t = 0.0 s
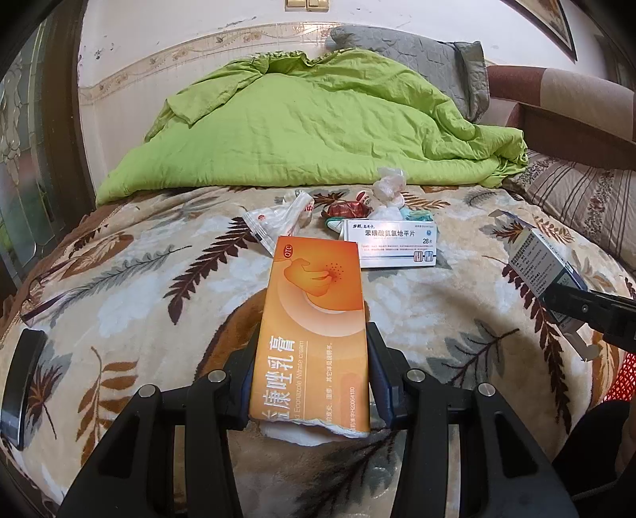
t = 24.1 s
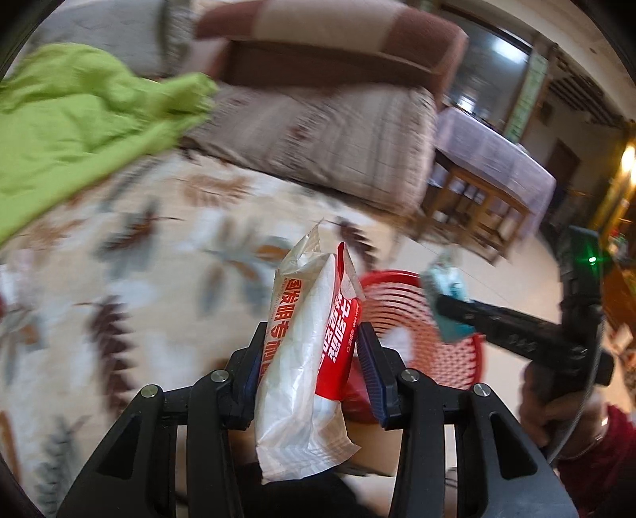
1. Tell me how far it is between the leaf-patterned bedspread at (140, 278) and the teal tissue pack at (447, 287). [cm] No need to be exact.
34 cm
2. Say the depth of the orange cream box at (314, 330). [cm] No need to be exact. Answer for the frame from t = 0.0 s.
10 cm
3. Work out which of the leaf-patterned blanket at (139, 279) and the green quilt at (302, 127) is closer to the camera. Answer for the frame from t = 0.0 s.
the leaf-patterned blanket
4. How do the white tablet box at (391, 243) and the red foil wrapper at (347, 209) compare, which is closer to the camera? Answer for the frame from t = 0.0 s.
the white tablet box
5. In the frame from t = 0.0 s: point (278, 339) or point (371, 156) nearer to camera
point (278, 339)
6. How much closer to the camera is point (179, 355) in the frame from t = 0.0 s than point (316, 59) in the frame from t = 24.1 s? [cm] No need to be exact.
36 cm
